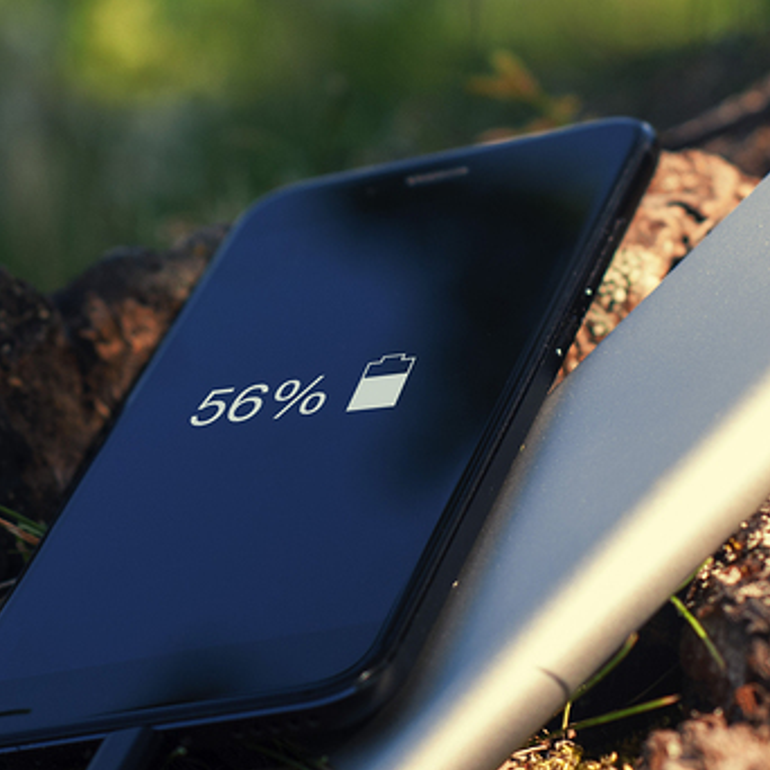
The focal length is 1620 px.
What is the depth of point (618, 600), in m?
0.212
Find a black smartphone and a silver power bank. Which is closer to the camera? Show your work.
Black smartphone: at (307, 444), depth ≈ 26.2 cm
Silver power bank: at (705, 417), depth ≈ 21.9 cm
Depths: 21.9 < 26.2
Closer to the camera: silver power bank
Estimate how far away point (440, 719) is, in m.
0.210
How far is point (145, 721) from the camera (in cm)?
22.4
